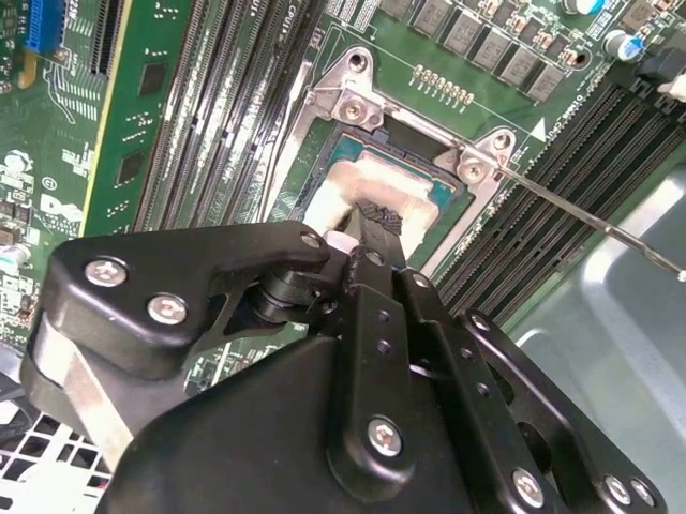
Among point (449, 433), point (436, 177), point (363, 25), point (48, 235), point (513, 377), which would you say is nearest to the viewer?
point (449, 433)

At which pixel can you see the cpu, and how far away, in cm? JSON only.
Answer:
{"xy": [399, 185], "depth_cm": 14.8}

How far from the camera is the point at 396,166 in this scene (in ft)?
0.48

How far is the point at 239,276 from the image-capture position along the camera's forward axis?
0.09 metres

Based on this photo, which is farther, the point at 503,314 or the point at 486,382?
the point at 503,314

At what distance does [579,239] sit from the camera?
165 millimetres

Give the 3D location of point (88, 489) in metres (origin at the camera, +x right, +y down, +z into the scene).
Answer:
(-0.138, 0.129, 0.230)

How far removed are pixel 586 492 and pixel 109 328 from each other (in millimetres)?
91

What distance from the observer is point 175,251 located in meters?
0.08

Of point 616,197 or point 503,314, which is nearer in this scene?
point 616,197

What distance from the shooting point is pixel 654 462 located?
12.5cm

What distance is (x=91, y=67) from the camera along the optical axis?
0.403 feet

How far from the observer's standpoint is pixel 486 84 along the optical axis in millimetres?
135

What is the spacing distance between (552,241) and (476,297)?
3.8 cm

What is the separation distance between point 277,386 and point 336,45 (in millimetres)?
104

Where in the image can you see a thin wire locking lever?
[600, 227]

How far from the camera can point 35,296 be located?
0.614 ft

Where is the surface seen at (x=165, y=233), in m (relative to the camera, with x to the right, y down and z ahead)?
(-0.035, -0.004, 0.085)

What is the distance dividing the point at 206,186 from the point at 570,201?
13.4 centimetres
